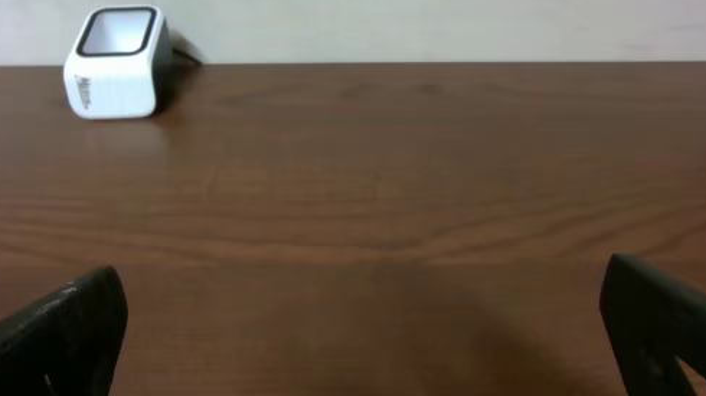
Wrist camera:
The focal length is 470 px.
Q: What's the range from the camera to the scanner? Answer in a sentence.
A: From where the picture was taken, the scanner is about 46.1 centimetres away.
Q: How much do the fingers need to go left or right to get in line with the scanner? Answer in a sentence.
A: The left/right displacement of the scanner relative to the tool tip is 23.6 centimetres to the left.
